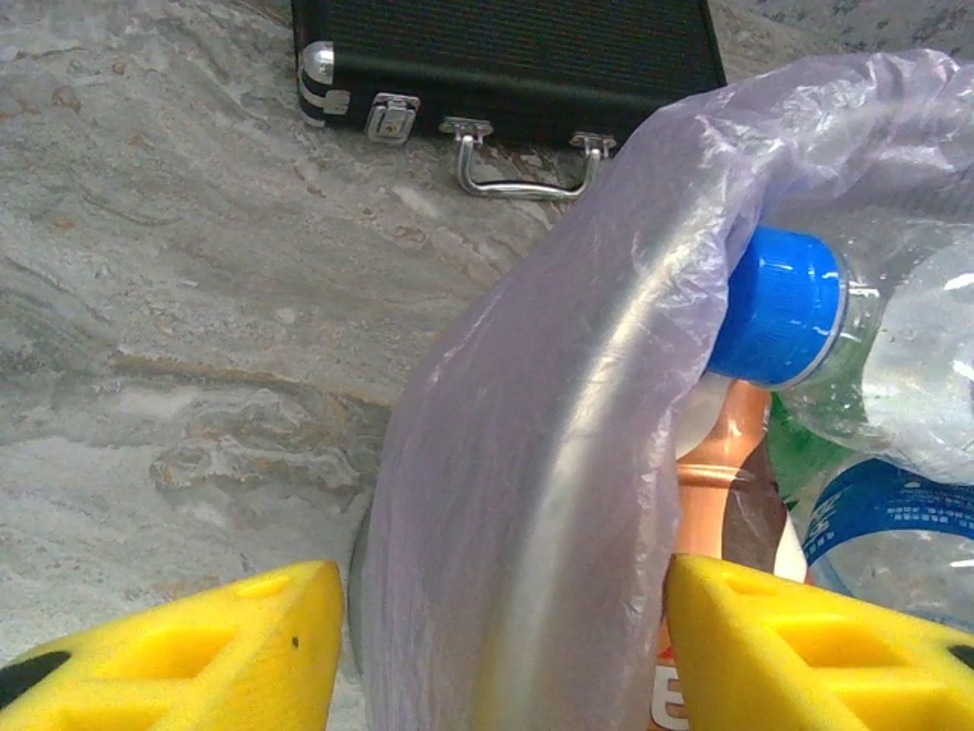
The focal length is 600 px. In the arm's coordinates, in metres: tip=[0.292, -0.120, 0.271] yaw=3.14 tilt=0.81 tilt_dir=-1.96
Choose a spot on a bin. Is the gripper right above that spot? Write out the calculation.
Bin: at (586, 411)
Spot straight below the gripper: (502, 591)
Gap right in the image: about 0.000 m
Gap up in the image: about 0.024 m
Image right, in the arm's axes = (cos(yaw), sin(yaw)) = (cos(3.14), sin(3.14)) = (-1.000, 0.002)
Image up, in the arm's axes = (-sin(yaw), cos(yaw)) = (-0.002, -1.000)
Move = gap right * image right + gap up * image up = 0.000 * (-1.000, 0.002) + 0.024 * (-0.002, -1.000) = (0.000, -0.024) m
Target = tip + move = (0.292, -0.120) + (0.000, -0.024) = (0.292, -0.144) m
Distance to move = sqrt(0.000^2 + (-0.024)^2) = 0.024 m
Lined up (within 0.02 m)? 0.024 >= 0.02, so no
